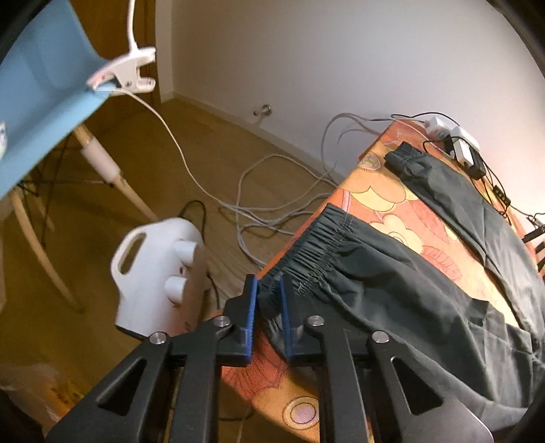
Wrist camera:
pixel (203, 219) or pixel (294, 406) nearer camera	pixel (294, 406)
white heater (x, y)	(160, 273)
